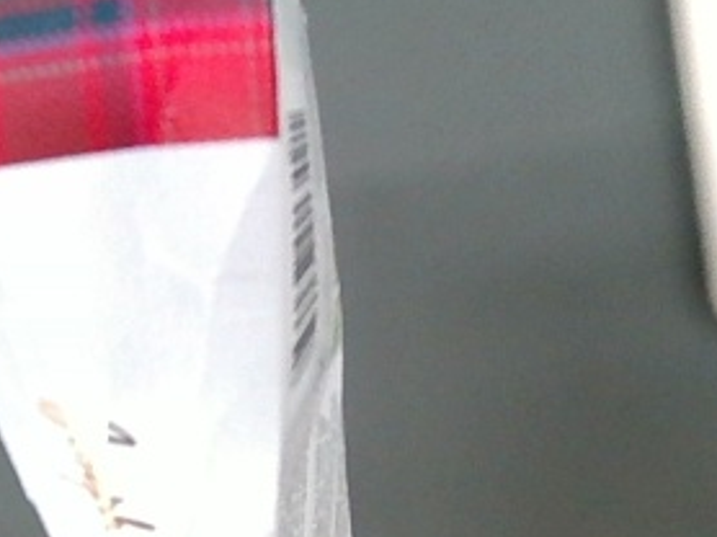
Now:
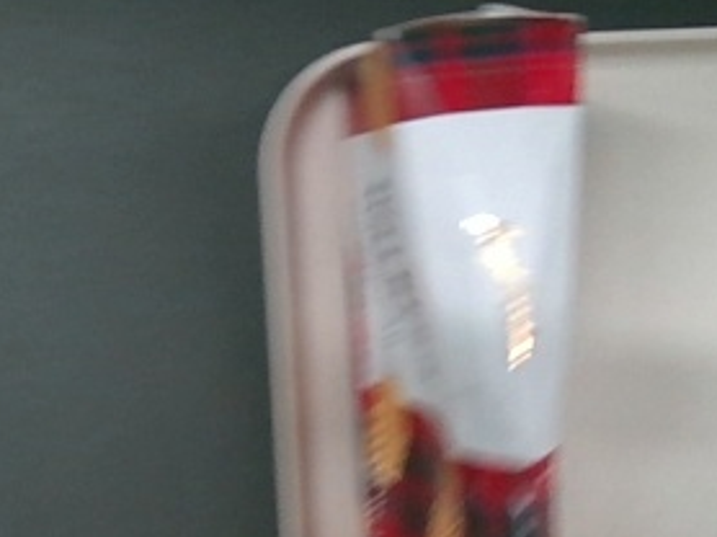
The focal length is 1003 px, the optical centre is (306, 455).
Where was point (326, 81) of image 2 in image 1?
out of view
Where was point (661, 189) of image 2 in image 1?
out of view
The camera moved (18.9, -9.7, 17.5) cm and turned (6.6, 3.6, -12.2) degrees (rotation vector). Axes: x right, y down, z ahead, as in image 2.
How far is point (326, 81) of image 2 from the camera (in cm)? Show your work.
In image 1: out of view, so can't triangulate
Depth by eye: about 29.6 cm
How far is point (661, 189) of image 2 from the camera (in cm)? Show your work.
In image 1: out of view, so can't triangulate
Depth by eye: about 30.3 cm
